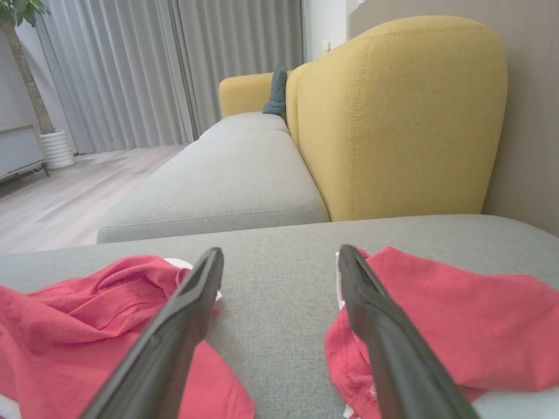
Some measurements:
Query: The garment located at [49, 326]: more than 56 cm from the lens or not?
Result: no
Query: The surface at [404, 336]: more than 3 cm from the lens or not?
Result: yes
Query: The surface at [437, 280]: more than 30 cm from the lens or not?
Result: no
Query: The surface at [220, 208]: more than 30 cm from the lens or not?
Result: yes
